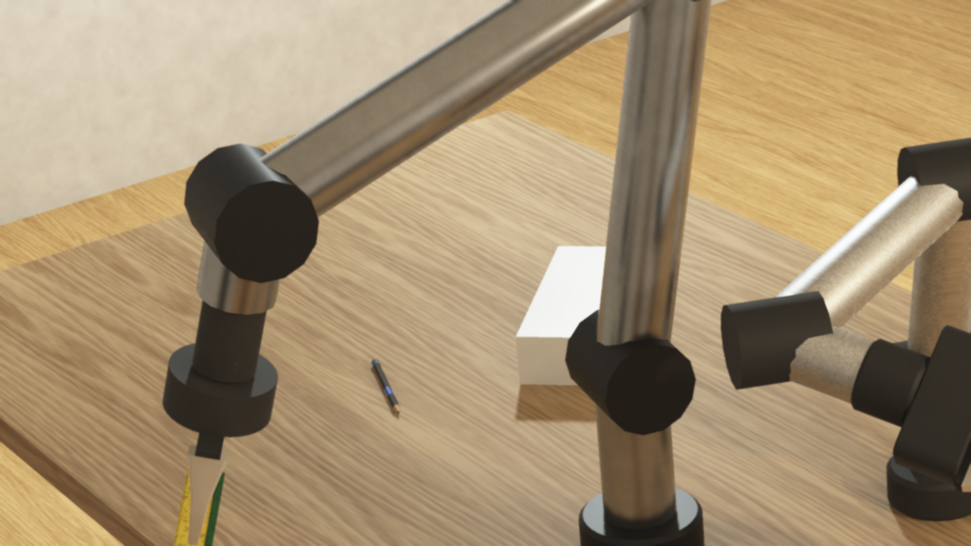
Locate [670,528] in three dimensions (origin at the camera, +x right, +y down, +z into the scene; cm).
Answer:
(15.3, 21.2, 228.3)

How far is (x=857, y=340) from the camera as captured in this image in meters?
2.04

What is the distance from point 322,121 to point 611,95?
3.88 meters

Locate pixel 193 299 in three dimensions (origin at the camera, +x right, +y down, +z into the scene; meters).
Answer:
(-0.306, 0.027, 2.882)

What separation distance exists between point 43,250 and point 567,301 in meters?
2.88

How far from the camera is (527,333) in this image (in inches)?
102.88

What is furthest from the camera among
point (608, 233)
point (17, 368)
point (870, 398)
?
point (17, 368)

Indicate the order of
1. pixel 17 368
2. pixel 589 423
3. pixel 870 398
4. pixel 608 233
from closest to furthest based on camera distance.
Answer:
pixel 870 398
pixel 608 233
pixel 589 423
pixel 17 368

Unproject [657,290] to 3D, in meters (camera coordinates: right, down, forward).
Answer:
(0.138, 0.014, 2.206)

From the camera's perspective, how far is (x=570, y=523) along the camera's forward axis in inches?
93.55

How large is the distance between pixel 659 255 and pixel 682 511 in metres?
0.24

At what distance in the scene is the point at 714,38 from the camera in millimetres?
6183

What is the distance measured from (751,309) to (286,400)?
0.71 meters

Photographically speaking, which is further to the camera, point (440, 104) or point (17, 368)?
point (17, 368)

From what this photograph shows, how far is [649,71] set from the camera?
84.38 inches

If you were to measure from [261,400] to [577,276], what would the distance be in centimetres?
69.3

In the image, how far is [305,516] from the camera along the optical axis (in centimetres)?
243.0

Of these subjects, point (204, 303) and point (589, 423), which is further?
point (589, 423)

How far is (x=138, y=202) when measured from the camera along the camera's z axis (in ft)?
18.31

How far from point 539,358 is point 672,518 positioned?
35.5cm

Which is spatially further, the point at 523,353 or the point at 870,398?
the point at 523,353

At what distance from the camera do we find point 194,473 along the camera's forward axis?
2.08 metres

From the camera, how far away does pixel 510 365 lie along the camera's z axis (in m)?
2.67
